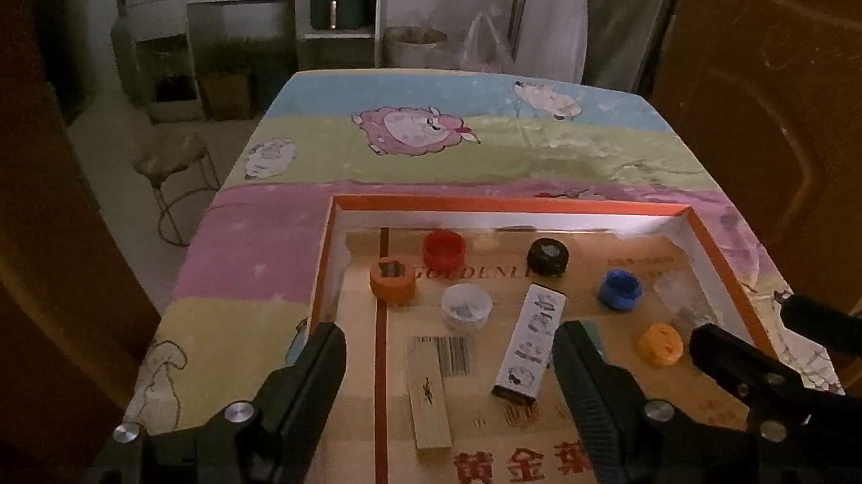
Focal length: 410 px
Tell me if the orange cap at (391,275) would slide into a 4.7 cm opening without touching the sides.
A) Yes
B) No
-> A) Yes
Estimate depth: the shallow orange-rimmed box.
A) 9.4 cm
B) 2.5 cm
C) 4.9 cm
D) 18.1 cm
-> D) 18.1 cm
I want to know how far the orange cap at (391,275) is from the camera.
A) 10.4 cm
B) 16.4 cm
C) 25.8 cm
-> C) 25.8 cm
